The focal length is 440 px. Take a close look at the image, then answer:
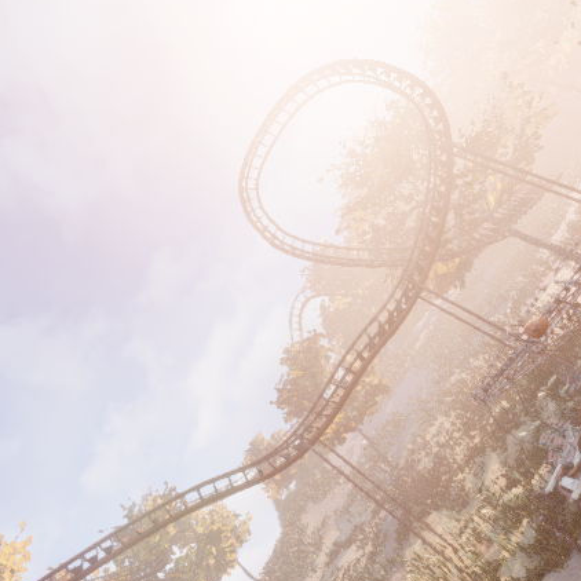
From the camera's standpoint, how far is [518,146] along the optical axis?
36110 mm

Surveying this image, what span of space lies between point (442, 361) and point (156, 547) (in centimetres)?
4002

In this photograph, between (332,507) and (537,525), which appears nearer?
(537,525)

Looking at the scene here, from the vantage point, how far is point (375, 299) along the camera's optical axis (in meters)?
60.8

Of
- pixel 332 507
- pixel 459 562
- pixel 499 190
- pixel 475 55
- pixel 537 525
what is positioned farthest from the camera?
pixel 475 55

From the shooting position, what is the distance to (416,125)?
39813 mm

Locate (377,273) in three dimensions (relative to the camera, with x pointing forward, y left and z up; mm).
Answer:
(80122, -14648, 2864)

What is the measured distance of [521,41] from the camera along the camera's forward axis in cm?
5795

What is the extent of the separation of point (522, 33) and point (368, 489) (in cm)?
5500

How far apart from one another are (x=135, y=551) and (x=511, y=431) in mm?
38574

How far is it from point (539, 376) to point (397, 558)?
46.8ft

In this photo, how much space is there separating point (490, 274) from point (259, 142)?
56.0 m

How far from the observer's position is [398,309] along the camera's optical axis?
2526 centimetres

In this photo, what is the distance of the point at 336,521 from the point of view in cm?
5208

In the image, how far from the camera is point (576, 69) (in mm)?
80556

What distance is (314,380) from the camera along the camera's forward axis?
43.8 metres

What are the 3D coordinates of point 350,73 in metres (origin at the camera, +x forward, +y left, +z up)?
(27.09, -3.31, 12.75)

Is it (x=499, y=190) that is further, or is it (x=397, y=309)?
(x=499, y=190)

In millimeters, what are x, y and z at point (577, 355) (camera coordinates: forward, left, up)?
(24908, -14513, -3434)

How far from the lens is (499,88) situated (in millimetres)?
58484

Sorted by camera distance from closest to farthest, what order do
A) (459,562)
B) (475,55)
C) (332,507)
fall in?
1. (459,562)
2. (332,507)
3. (475,55)

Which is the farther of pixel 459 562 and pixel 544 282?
pixel 544 282

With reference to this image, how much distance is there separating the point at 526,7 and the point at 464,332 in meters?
38.0
